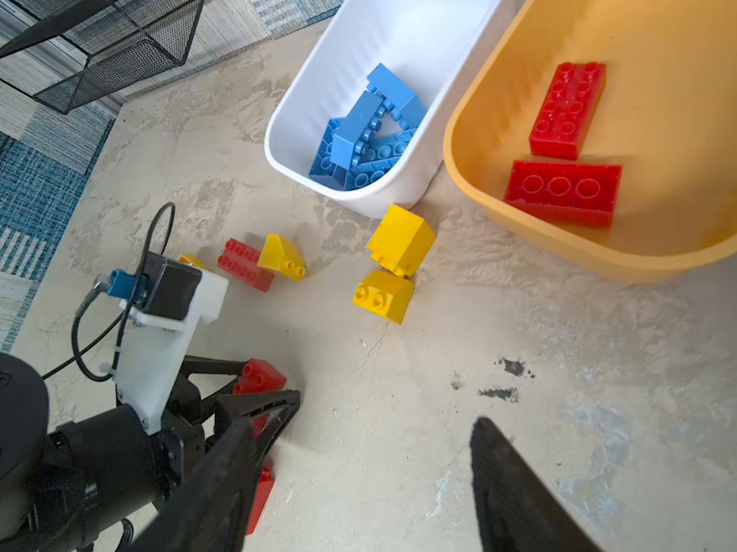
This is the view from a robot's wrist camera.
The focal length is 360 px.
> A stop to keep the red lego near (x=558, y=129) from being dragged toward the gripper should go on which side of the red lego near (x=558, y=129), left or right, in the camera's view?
Left.
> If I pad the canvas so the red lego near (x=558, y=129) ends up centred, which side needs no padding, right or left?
Left.
